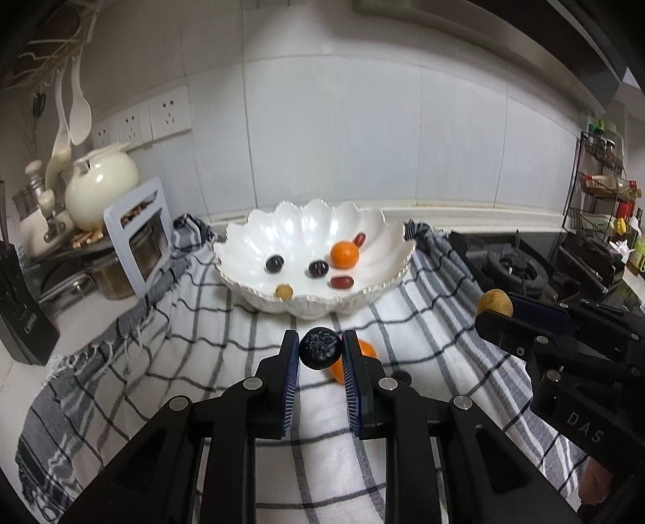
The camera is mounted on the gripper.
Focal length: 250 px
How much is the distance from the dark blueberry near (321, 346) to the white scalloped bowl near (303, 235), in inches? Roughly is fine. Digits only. 14
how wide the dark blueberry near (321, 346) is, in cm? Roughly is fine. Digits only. 2
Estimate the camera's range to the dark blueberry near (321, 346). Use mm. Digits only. 117
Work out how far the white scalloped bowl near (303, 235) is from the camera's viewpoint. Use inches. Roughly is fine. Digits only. 17
